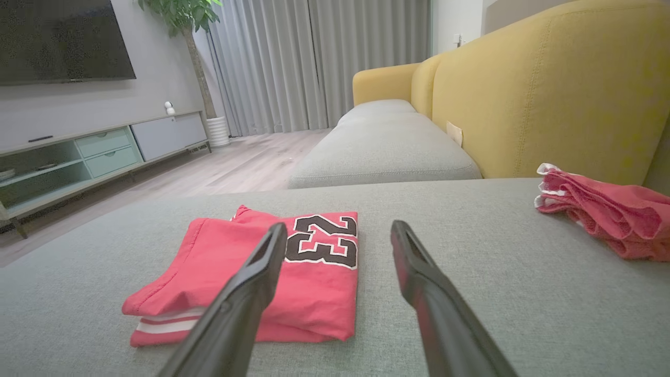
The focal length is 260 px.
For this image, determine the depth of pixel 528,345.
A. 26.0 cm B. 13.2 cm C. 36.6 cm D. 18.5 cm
D
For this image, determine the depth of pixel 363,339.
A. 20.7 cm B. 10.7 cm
A
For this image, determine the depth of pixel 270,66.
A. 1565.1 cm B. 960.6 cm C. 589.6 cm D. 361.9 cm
D
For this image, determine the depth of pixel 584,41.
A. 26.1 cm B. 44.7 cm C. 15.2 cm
B
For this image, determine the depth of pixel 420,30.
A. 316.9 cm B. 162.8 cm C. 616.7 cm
A
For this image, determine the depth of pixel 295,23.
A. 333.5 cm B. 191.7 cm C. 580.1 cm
A
